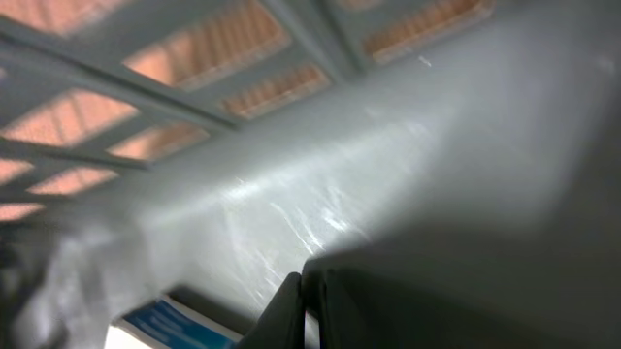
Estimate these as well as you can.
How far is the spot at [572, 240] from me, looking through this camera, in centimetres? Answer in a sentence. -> The distance between the lens and the spot at [572, 240] is 7.7 cm.
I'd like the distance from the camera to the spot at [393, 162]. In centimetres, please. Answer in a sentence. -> The spot at [393, 162] is at a depth of 8.6 cm.
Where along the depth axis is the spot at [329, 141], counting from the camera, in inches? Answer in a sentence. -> The spot at [329, 141] is at a depth of 3.6 in.
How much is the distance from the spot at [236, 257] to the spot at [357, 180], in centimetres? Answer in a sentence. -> The real-world distance between the spot at [236, 257] and the spot at [357, 180] is approximately 4.9 cm.
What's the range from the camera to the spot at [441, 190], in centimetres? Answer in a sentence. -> Relative to the camera, the spot at [441, 190] sits at a depth of 8.4 cm.
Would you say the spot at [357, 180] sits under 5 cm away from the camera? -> Nope
